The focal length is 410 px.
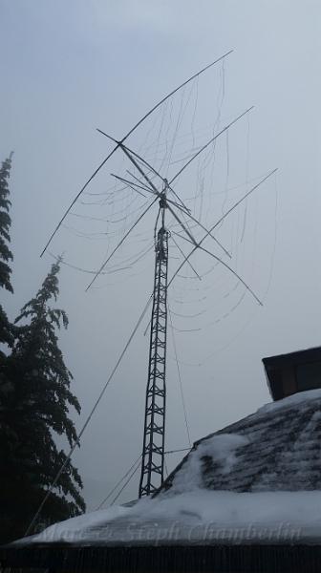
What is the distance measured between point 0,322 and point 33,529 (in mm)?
8686

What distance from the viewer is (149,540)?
462cm

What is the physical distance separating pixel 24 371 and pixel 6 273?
446 centimetres

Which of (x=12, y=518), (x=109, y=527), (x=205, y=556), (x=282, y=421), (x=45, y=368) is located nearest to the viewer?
(x=205, y=556)

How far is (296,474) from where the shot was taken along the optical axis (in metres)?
5.80

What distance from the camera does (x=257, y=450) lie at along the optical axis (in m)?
6.98

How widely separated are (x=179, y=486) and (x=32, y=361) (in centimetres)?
1291

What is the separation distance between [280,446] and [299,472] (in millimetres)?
906

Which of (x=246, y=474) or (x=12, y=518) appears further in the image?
(x=12, y=518)

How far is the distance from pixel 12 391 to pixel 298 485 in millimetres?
14616

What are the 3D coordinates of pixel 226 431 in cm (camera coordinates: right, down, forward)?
(139, 304, 854)

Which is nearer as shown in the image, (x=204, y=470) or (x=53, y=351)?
(x=204, y=470)

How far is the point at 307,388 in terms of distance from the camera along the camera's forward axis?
11.4 m

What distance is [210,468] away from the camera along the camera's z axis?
7055mm

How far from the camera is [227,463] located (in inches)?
275

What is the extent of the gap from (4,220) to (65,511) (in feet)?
42.8

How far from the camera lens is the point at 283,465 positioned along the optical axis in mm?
6168

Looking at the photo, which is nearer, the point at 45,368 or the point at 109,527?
the point at 109,527

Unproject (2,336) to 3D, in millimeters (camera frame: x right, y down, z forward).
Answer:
(-6657, 2112, 17141)

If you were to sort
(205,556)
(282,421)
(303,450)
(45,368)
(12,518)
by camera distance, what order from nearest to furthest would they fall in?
(205,556), (303,450), (282,421), (12,518), (45,368)

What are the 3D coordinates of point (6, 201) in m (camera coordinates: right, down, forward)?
(-7.45, -4.08, 19.66)

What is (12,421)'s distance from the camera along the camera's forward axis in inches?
667

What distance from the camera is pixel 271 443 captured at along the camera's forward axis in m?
6.96
